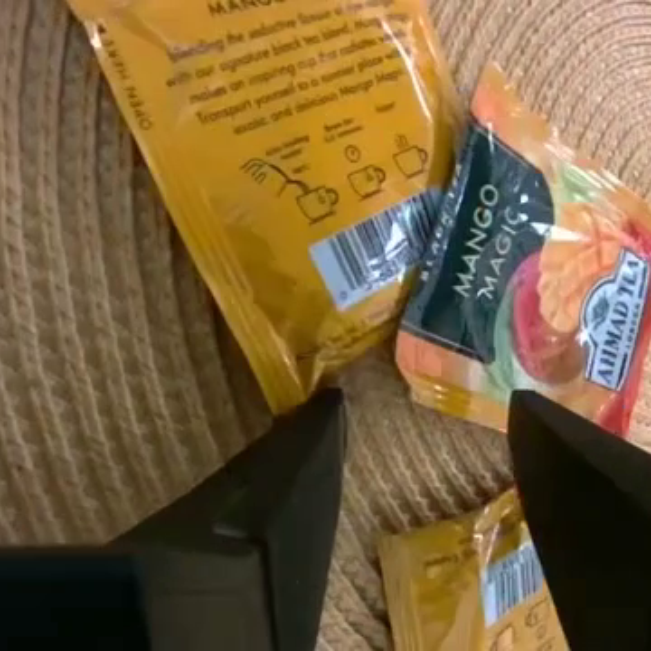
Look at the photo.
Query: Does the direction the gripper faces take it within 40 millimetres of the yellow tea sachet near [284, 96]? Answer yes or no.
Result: No
